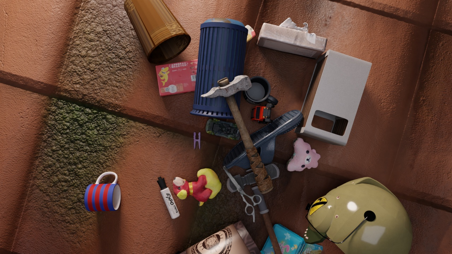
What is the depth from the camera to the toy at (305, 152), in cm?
92.4
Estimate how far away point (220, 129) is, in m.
0.916
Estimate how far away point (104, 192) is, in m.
0.880
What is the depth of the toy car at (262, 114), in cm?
89.9
